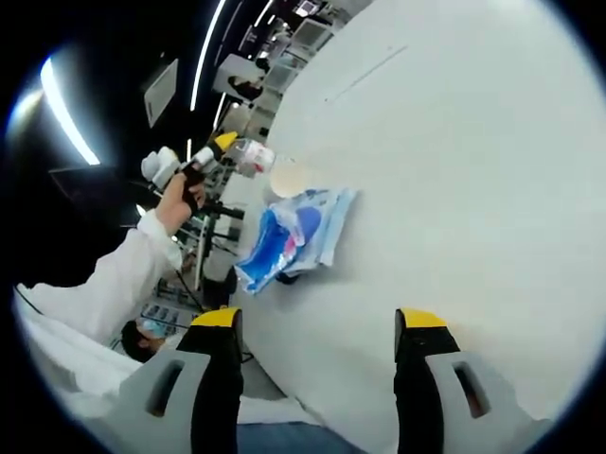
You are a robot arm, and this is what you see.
In this image, the depth of the surface at 429,327 is roughly 2.9 inches.
The estimated depth of the surface at 429,235 from the camera is 5.7 inches.
Straight-line distance, the surface at 212,77 to the surface at 215,92: 23.1 inches.
Seen from the camera, the surface at 212,77 lies at a depth of 158.6 inches.
Between the surface at 429,235 and the surface at 429,327, the distance is 3.5 inches.
Comparing the surface at 226,153 with the surface at 215,92, the nearer to the camera is the surface at 226,153.
In this photo, of the surface at 433,325 and the surface at 303,284, the more distant one is the surface at 303,284.
